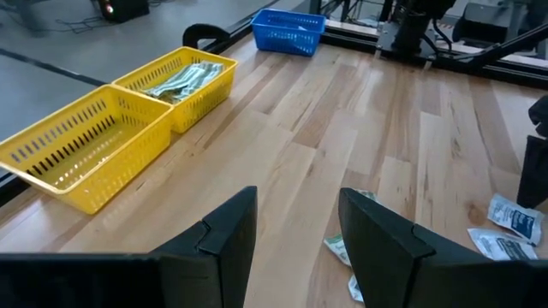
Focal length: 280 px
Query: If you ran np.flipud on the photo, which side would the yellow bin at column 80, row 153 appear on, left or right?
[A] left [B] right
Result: A
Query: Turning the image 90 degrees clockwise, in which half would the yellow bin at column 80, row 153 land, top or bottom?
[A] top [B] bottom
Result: A
